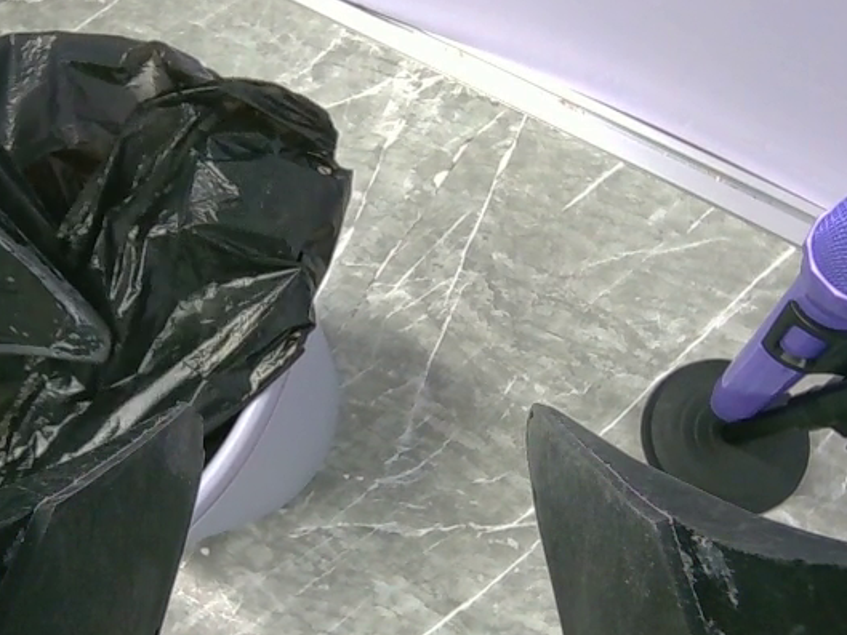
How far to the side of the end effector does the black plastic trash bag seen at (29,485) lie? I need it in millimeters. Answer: Left 49 millimeters.
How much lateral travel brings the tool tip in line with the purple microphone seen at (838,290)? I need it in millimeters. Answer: Right 178 millimeters.
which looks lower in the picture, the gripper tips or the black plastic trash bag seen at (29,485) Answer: The black plastic trash bag seen at (29,485).
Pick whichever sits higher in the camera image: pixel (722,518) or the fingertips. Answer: The fingertips.
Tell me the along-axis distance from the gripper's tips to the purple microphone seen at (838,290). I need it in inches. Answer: About 3.4 inches.
